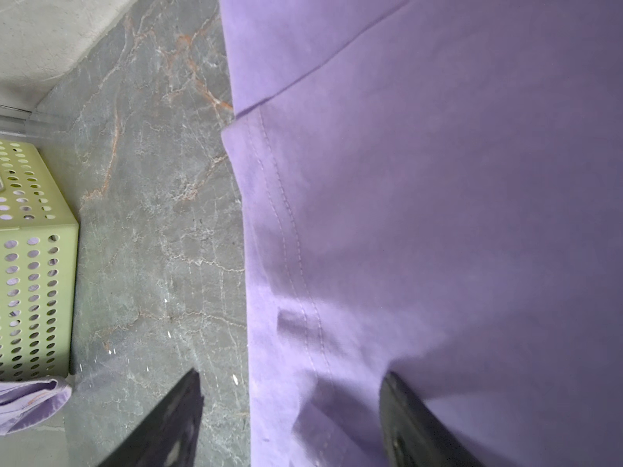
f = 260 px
Q1. Can you tell if the pale green perforated basket at (23, 263) is more than 40 centimetres away from the camera? True or false?
A1. False.

Q2. How far away does the t-shirt at (460, 202) sit from the point where this was shot? Roughly is fine. Use a full sentence.
A2. Judging by eye, the t-shirt at (460, 202) is 8 centimetres from the camera.

Q3. Can you tell how far pixel (99, 394) is from the camera? Roughly is fine. Use a full sentence.
A3. The distance between the lens and pixel (99, 394) is 29 centimetres.

Q4. distance from camera to pixel (580, 394)? Roughly is fine. Use a full sentence.
A4. Pixel (580, 394) sits 7 centimetres from the camera.

Q5. So how far away from us is pixel (29, 37) in this picture? Roughly is fine. Use a full sentence.
A5. Pixel (29, 37) sits 23 centimetres from the camera.

Q6. Between pixel (244, 339) and pixel (141, 403), how much farther out is the latter? Roughly is fine. Use a full sentence.
A6. Relative to the camera, pixel (141, 403) is deeper than pixel (244, 339) by 9 centimetres.

